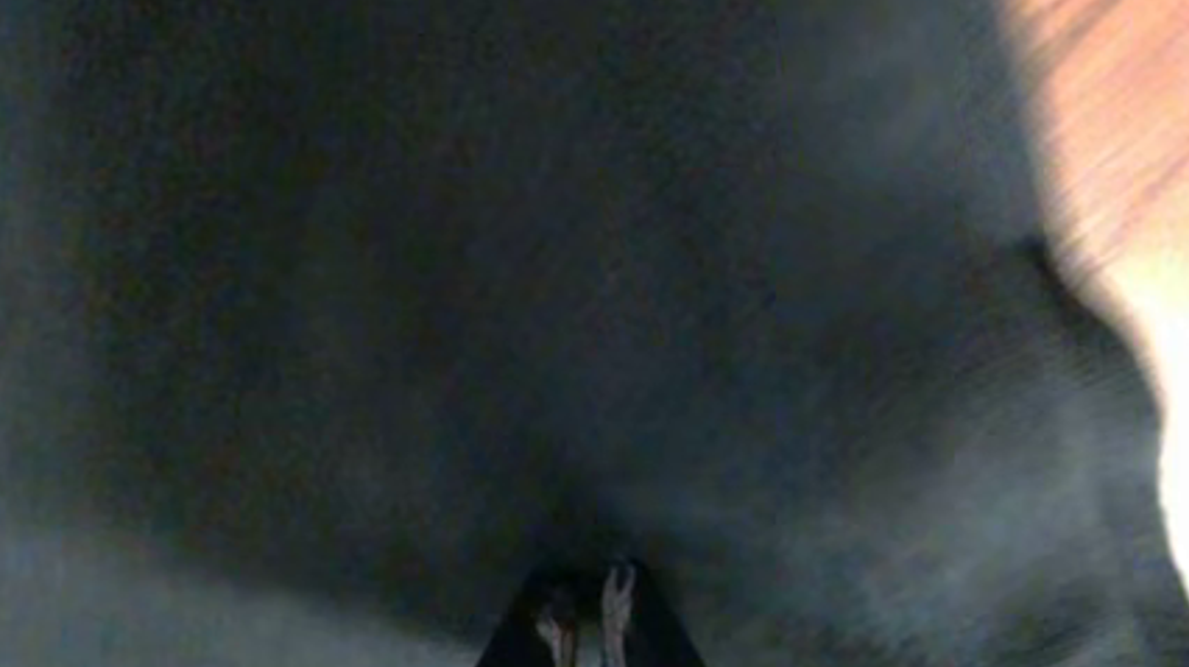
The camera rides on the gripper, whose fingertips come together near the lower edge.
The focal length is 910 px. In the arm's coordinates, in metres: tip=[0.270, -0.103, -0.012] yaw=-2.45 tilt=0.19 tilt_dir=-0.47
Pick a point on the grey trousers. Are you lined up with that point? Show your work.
Grey trousers: pixel (378, 224)
Spot straight below the gripper: (587, 636)
Error right in the image ≈ -0.020 m
Error up in the image ≈ 0.044 m
Image right, in the arm's axes = (cos(yaw), sin(yaw)) = (cos(-2.45), sin(-2.45)) = (-0.770, -0.638)
Image up, in the arm's axes = (-sin(yaw), cos(yaw)) = (0.638, -0.770)
Move = error right · image right + error up · image up = -0.020 · (-0.770, -0.638) + 0.044 · (0.638, -0.770) = (0.043, -0.021) m
Target = tip + move = (0.270, -0.103) + (0.043, -0.021) = (0.313, -0.124) m
Length of the move = √(0.043² + (-0.021)²) = 0.048 m
Lined up (within 0.02 m)? 0.048 ≥ 0.02, so no
